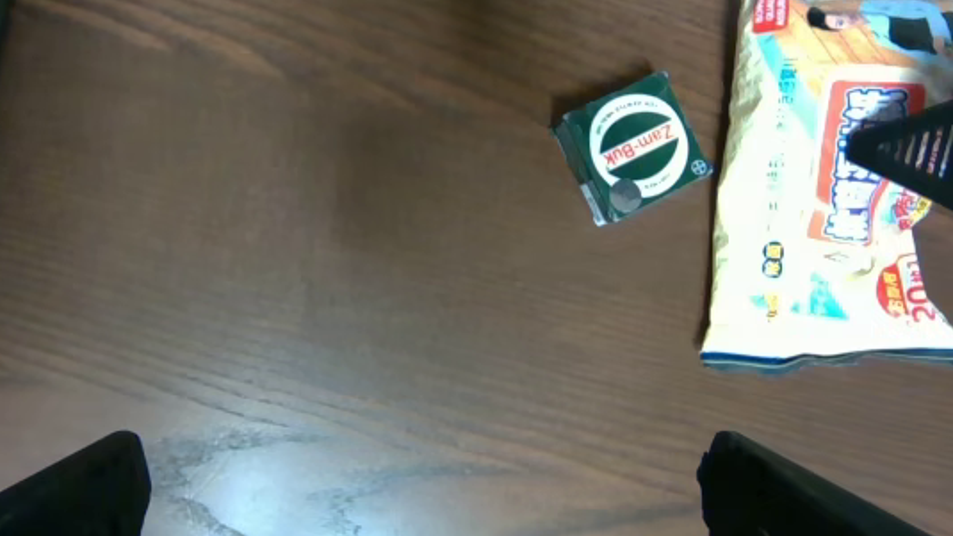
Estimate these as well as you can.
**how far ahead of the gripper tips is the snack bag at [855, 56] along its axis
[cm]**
23.6 cm

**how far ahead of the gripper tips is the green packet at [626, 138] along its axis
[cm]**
23.3 cm

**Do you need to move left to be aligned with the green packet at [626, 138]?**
no

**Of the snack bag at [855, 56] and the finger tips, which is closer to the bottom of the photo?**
the finger tips

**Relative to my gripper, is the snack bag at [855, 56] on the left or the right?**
right

